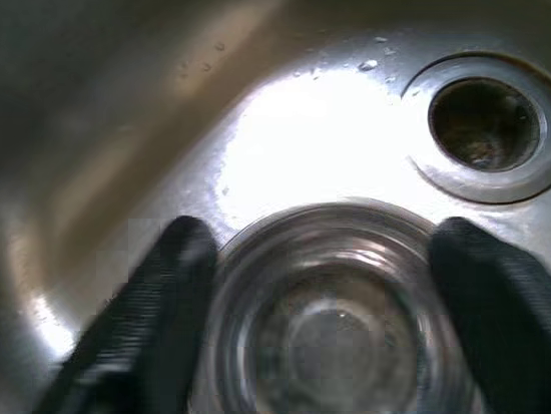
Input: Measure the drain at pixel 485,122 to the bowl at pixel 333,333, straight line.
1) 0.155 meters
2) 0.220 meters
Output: 1
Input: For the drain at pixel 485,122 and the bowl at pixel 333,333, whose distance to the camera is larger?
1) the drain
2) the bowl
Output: 1
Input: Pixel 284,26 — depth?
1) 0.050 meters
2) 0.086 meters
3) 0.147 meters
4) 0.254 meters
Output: 4
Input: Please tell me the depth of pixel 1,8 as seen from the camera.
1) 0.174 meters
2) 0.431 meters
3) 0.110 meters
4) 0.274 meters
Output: 1
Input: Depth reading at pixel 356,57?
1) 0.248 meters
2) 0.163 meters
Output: 1
